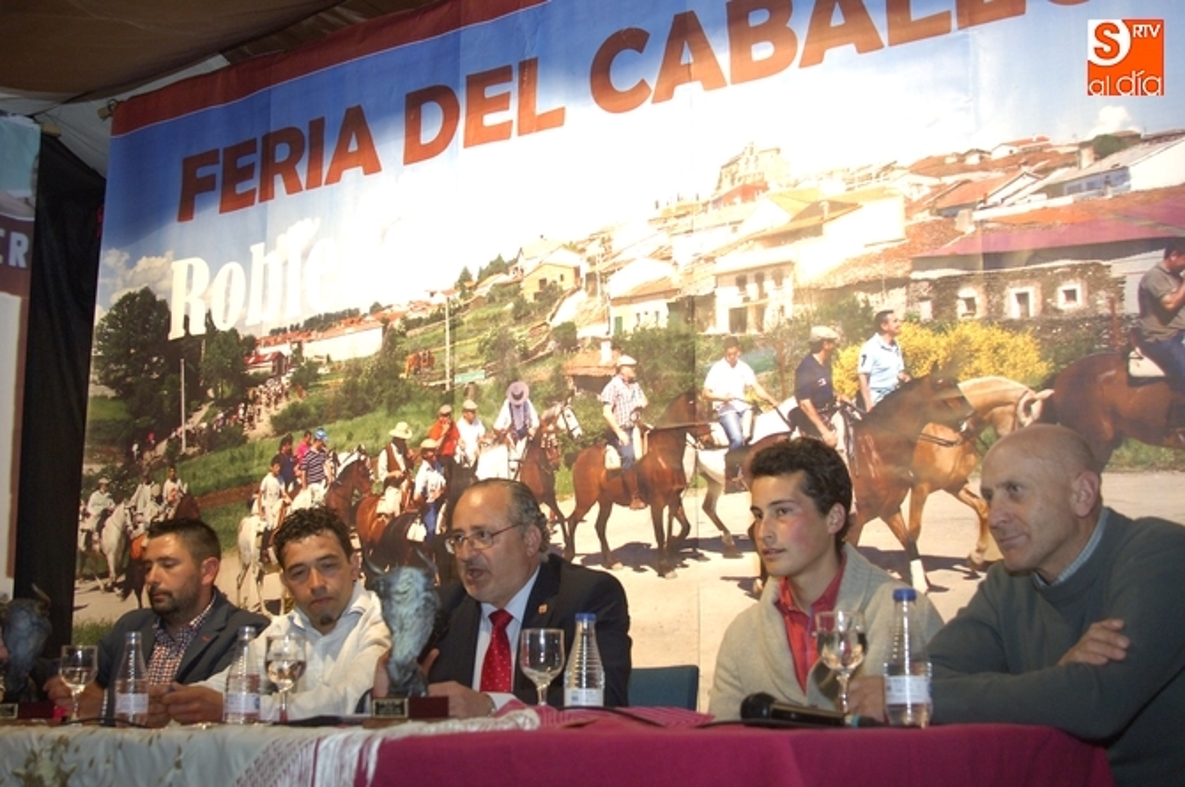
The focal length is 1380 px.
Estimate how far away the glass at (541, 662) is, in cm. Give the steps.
Opposite edges: (541, 628), (541, 705)
Actual size ≈ 12.9 cm
Apparent size = 705 - 628 = 77 px
Distance from the camera = focal length * actual size / apparent size = 1380 * 12.9 / 77 = 231.2 cm
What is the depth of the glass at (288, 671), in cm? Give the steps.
Opposite edges: (277, 634), (284, 722)
Actual size ≈ 15.8 cm
Apparent size = sqrt((284 - 277)^2 + (722 - 634)^2) = 88 px
Distance from the camera = focal length * actual size / apparent size = 1380 * 15.8 / 88 = 247.8 cm
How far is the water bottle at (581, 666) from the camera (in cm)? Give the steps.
Opposite edges: (585, 612), (584, 707)
Actual size ≈ 15.4 cm
Apparent size = sqrt((585 - 584)^2 + (707 - 612)^2) = 95 px
Distance from the camera = focal length * actual size / apparent size = 1380 * 15.4 / 95 = 223.7 cm
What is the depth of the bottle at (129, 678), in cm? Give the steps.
Opposite edges: (133, 631), (130, 724)
Actual size ≈ 18.8 cm
Apparent size = sqrt((133 - 130)^2 + (724 - 631)^2) = 93 px
Distance from the camera = focal length * actual size / apparent size = 1380 * 18.8 / 93 = 279.0 cm
